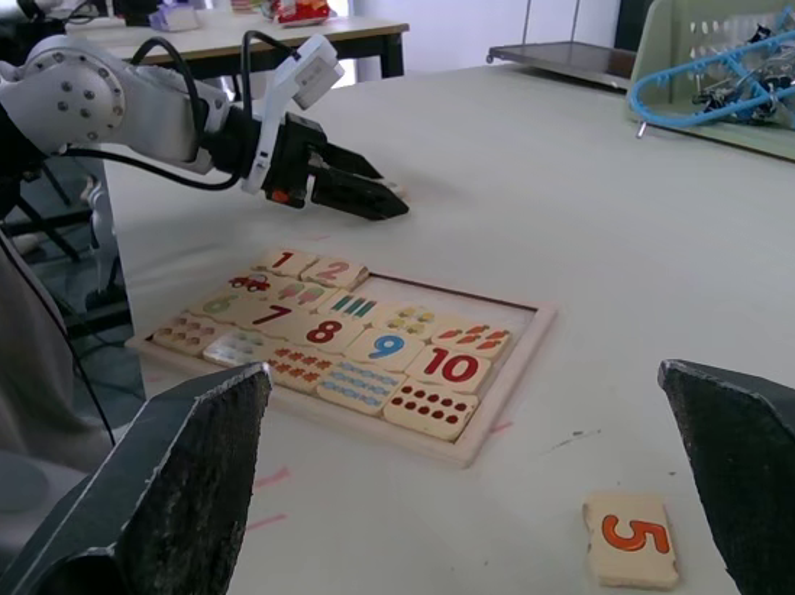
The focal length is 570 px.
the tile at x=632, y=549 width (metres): 0.027
